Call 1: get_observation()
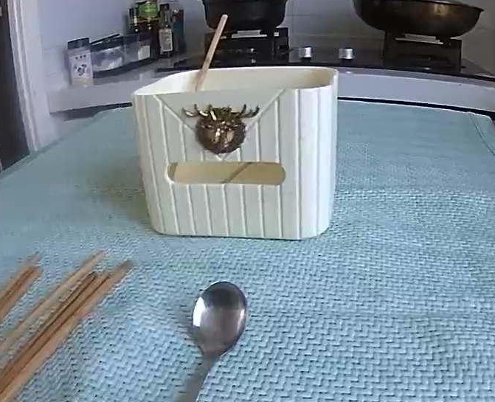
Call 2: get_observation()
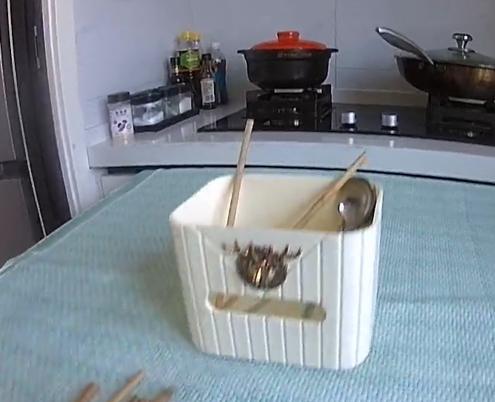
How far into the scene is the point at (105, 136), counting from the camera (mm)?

That's 1094 mm.

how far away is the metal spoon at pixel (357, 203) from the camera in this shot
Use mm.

Roughly 408 mm.

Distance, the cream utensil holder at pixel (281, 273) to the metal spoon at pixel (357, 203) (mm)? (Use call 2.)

Roughly 122 mm in a straight line.

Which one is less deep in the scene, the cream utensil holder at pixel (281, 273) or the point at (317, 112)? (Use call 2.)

The cream utensil holder at pixel (281, 273) is in front.

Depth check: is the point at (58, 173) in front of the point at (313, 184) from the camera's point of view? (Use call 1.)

nope

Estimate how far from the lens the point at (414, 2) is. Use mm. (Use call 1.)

880 mm, roughly.

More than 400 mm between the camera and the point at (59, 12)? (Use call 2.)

yep

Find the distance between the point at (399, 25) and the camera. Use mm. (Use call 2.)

I'd estimate 1232 mm.

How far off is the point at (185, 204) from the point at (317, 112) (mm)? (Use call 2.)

Somewhere around 764 mm.

